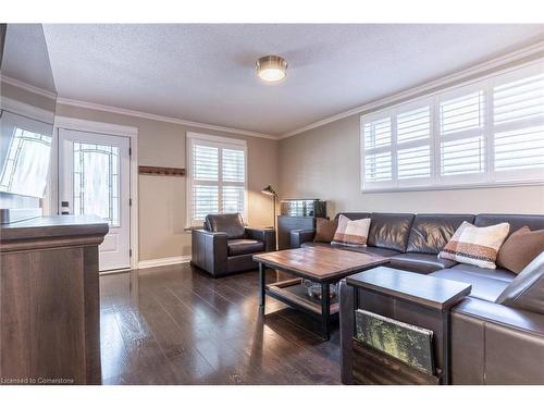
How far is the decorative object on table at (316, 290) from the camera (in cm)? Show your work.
Edges: (302, 286), (338, 290)
True span ≈ 32.5 cm
Span in the image = √((338 − 302)² + (290 − 286)²) = 36 px
Focal length ≈ 260 px
Depth = focal length × true span / span in the image = 260 × 32.5 / 36 = 234.7 cm
